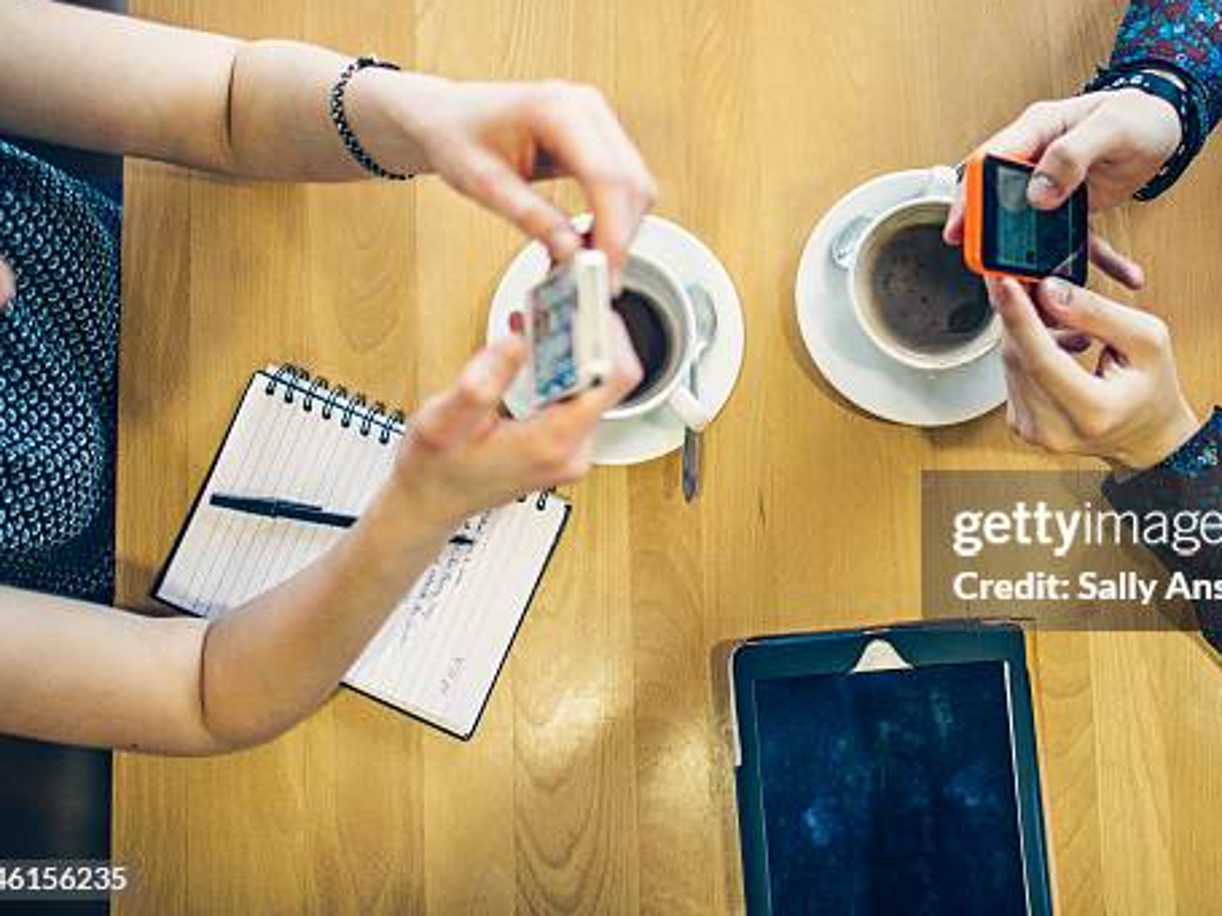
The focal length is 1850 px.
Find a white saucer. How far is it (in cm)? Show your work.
Position in the image: (710, 369)
Edge pixels: (511, 264), (731, 388)
Span in pixels = √((731 - 511)² + (388 - 264)²) = 253 px
Actual span ≈ 14.9 cm
Depth = focal length · actual span / span in pixels = 1850 · 14.9 / 253 = 109.0 cm
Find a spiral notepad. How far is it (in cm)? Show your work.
Position in the image: (345, 479)
Edge pixels: (221, 452), (506, 646)
Span in pixels = √((506 - 221)² + (646 - 452)²) = 345 px
Actual span ≈ 20.1 cm
Depth = focal length · actual span / span in pixels = 1850 · 20.1 / 345 = 107.8 cm
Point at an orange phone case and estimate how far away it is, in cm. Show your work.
Position in the image: (976, 213)
Edge pixels: (981, 151), (981, 275)
Span in pixels = 275 - 151 = 124 px
Actual span ≈ 6.6 cm
Depth = focal length · actual span / span in pixels = 1850 · 6.6 / 124 = 98.5 cm
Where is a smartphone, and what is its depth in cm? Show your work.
Position in the image: (570, 329)
Edge pixels: (557, 401), (584, 251)
Span in pixels = √((584 - 557)² + (401 - 251)²) = 152 px
Actual span ≈ 7.2 cm
Depth = focal length · actual span / span in pixels = 1850 · 7.2 / 152 = 87.6 cm
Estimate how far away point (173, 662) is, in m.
1.011
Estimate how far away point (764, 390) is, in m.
1.108
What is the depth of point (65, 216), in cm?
113.0
